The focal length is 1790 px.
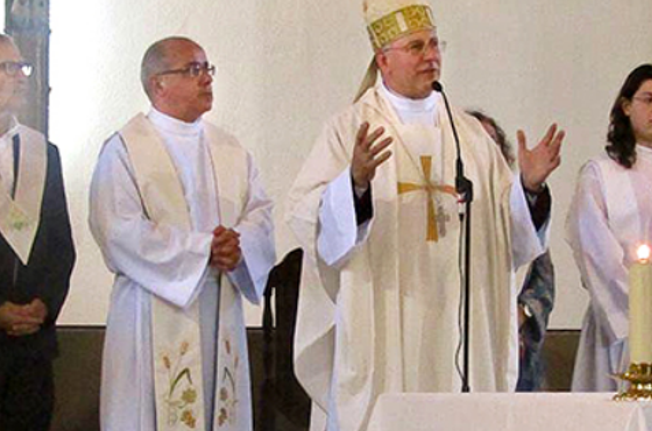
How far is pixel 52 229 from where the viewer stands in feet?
19.9

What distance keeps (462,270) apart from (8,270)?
150cm

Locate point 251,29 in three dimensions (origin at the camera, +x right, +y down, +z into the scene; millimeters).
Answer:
(-360, -900, 8742)

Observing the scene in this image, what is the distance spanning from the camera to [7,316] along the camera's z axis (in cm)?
582

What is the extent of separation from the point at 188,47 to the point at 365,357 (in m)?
1.30

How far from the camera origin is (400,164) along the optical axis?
19.0 ft

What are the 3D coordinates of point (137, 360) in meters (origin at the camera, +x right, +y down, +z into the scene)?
(-0.62, 0.48, 5.92)

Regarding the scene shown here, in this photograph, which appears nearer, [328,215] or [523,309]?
[328,215]

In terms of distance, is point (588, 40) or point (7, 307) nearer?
point (7, 307)

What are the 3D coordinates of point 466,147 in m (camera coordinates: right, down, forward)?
(0.46, -0.22, 5.83)

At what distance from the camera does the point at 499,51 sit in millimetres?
9040

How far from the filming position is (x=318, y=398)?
5734 mm

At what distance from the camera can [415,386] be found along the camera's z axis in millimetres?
5632

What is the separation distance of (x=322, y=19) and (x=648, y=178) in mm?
2847

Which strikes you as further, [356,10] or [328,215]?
[356,10]

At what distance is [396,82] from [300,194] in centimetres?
51

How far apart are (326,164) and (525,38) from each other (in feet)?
11.6

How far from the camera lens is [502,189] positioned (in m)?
5.81

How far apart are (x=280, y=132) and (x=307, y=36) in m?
0.49

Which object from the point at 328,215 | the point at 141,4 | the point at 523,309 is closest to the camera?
the point at 328,215

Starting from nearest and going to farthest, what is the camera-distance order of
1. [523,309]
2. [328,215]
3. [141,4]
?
1. [328,215]
2. [523,309]
3. [141,4]

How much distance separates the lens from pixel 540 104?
9013mm

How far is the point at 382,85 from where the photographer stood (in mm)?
5923
